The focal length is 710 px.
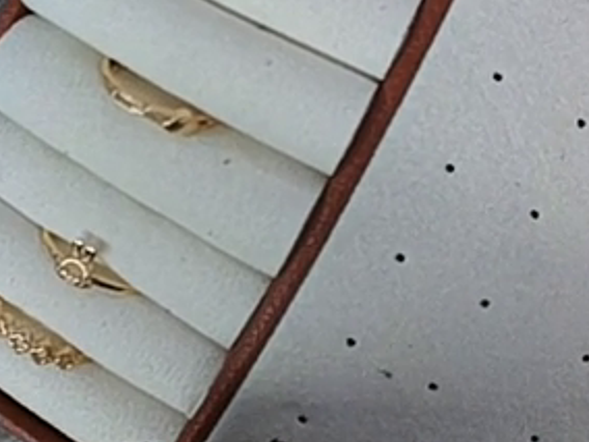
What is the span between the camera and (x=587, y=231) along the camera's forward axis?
9.8 centimetres

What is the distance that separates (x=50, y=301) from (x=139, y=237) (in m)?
0.02

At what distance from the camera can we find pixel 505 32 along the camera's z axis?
95 mm

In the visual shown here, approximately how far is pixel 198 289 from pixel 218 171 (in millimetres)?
19

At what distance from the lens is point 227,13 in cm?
10.1

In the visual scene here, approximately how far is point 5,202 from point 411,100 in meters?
0.07

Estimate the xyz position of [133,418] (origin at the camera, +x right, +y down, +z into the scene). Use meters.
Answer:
(-0.026, 0.033, 0.114)

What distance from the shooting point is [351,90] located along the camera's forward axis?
98 mm

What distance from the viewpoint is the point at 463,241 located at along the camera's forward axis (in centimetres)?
10.0

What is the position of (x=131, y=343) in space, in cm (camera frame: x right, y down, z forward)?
(-2.6, 2.0, 11.1)

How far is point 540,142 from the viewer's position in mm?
97

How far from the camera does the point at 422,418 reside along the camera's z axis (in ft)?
0.34

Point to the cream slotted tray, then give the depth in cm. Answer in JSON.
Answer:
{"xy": [366, 175], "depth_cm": 10.1}

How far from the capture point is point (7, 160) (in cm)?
10.8
